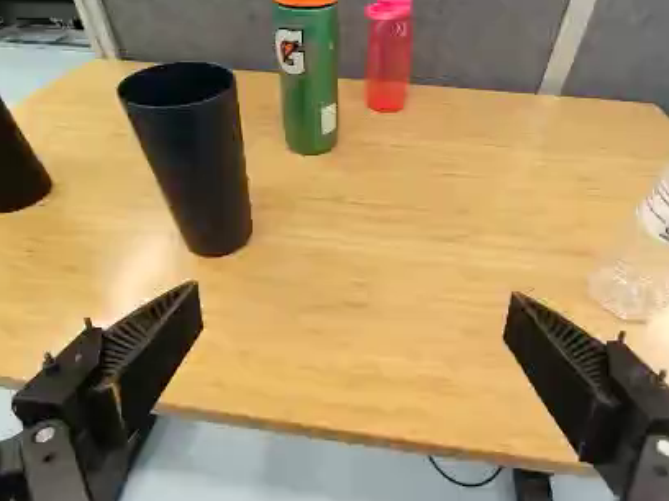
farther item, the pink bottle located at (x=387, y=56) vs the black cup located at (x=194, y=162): the pink bottle
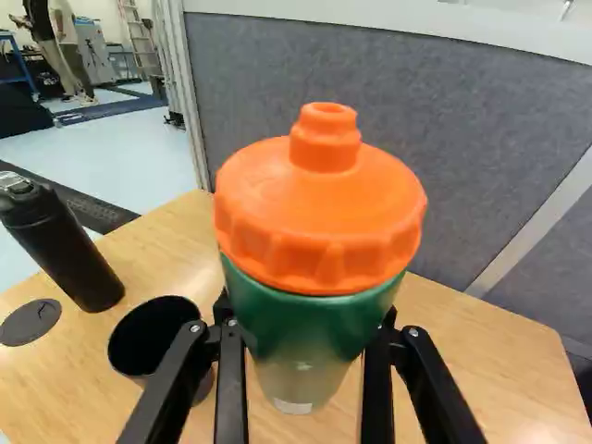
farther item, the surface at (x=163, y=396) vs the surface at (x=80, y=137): the surface at (x=80, y=137)
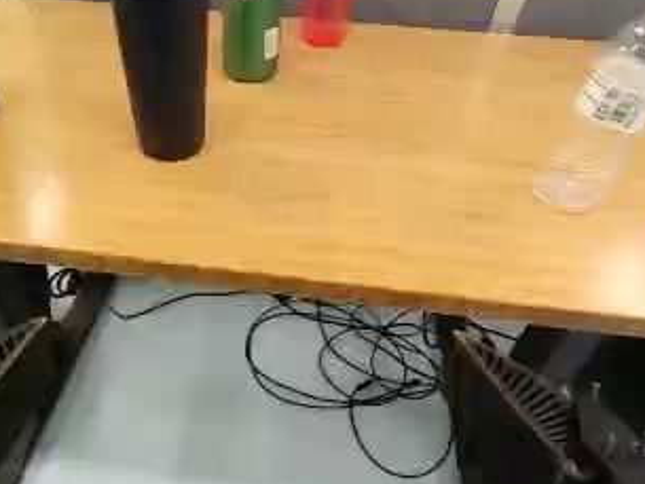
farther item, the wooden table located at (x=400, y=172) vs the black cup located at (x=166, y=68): the wooden table
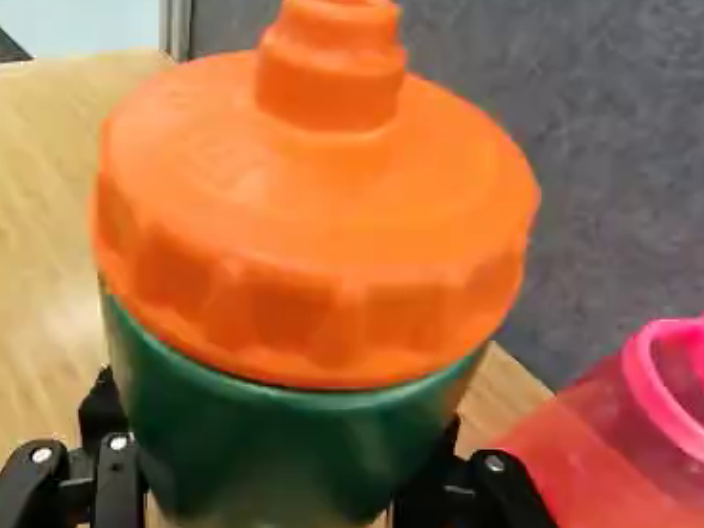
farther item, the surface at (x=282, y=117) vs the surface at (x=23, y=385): the surface at (x=23, y=385)
